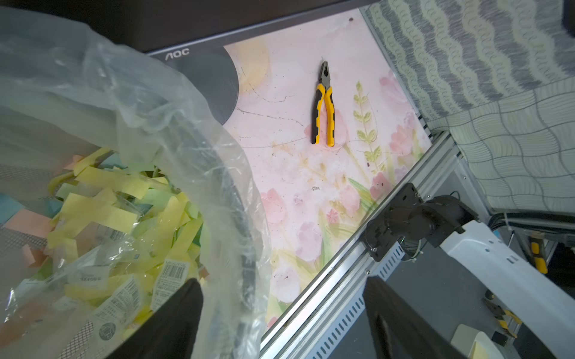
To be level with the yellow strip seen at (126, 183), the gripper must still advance 5.2 inches.
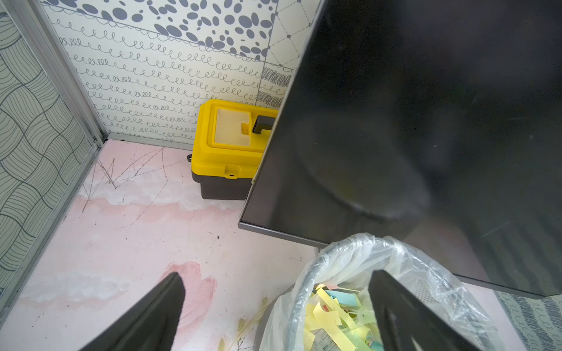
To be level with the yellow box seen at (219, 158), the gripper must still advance 10.8 inches.
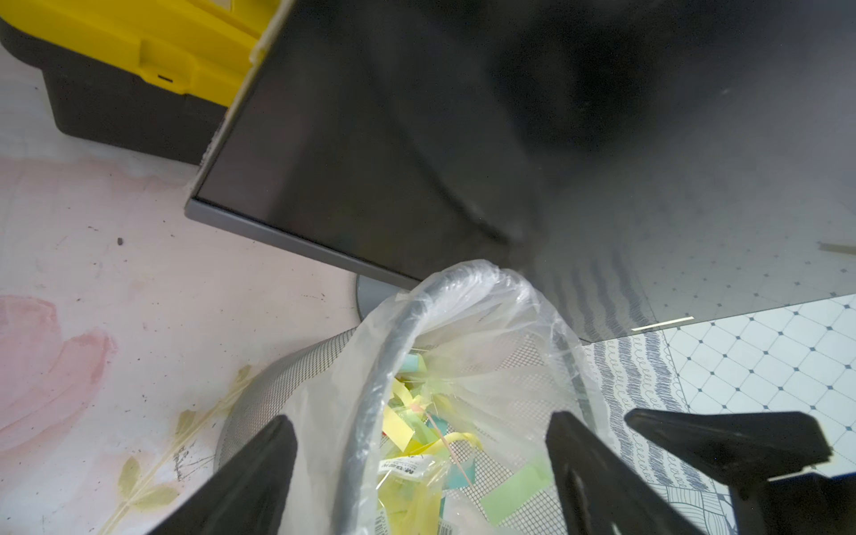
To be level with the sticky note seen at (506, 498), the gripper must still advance 3.0 inches.
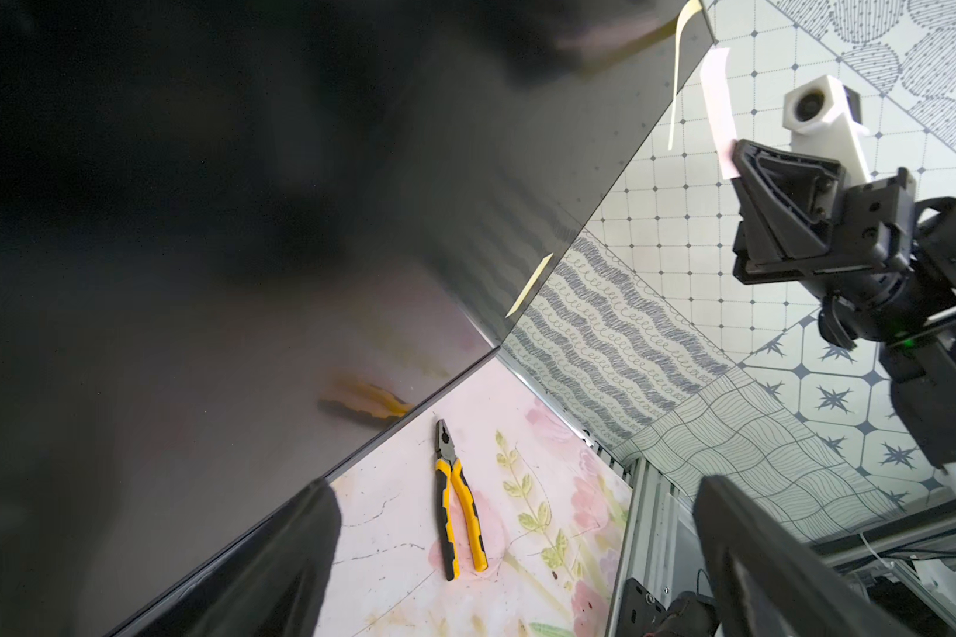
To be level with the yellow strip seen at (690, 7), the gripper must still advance 7.4 inches.
